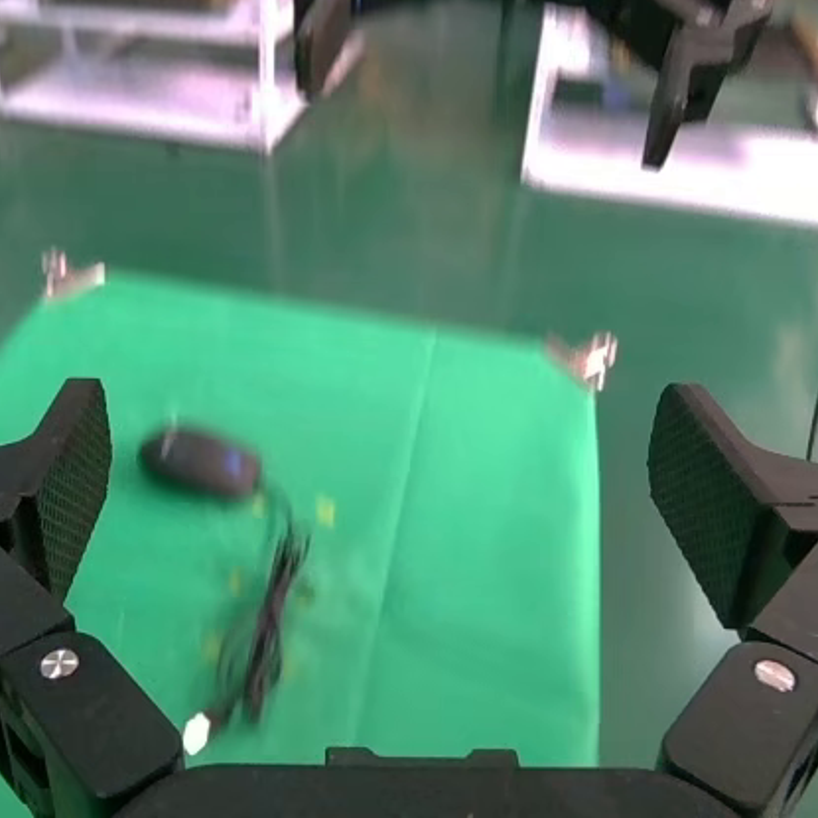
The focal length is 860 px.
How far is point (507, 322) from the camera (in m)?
2.073
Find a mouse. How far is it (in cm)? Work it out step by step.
Position in the image: (194, 462)
Endpoints: (143, 447), (259, 476)
Apparent size = √((259 − 143)² + (476 − 447)²) = 120 px
Real size ≈ 9.5 cm
Depth = focal length × real size ÷ apparent size = 860 × 9.5 ÷ 120 = 68.1 cm
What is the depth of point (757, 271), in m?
2.286
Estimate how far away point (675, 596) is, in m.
1.495
